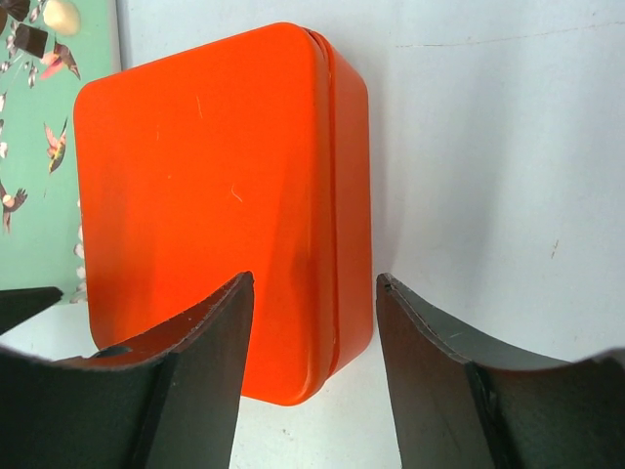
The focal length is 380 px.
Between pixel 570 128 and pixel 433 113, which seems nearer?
pixel 570 128

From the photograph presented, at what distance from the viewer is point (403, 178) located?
0.724 ft

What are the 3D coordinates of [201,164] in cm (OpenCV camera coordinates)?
(-6.1, -3.8, 20.2)

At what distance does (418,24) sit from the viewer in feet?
0.71

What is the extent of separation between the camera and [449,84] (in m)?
0.21

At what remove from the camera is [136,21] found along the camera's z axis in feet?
1.06

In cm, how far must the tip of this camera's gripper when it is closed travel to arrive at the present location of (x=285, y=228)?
3.8

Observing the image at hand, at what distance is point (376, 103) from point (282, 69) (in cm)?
7.2

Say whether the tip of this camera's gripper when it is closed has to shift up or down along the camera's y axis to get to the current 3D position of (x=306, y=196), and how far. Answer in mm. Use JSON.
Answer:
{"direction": "up", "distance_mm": 35}

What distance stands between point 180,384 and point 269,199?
12.0 cm

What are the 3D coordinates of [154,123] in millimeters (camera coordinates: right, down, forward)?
(-94, -65, 219)

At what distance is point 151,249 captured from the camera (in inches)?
8.73

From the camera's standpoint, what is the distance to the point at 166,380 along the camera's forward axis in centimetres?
6.4

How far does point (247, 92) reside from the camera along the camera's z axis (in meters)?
0.19

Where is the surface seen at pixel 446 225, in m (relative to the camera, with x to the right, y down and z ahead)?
(0.071, -0.006, 0.210)

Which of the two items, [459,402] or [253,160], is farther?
[253,160]

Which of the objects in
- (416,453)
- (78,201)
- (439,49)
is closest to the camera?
(416,453)

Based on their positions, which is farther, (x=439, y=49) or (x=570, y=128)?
(x=439, y=49)

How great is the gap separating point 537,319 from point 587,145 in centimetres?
8.8

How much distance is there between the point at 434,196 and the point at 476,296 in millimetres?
58

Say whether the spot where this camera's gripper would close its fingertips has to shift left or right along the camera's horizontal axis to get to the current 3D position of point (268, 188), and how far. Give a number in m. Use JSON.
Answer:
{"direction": "left", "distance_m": 0.022}

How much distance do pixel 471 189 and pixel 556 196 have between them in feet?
0.13

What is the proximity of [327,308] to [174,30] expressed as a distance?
0.865ft

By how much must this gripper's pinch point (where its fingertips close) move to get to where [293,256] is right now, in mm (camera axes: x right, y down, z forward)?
(-10, -8, 27)

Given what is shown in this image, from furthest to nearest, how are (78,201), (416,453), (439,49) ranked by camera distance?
(78,201)
(439,49)
(416,453)

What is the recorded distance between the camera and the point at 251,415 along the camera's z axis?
270mm

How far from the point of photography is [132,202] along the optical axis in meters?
0.23
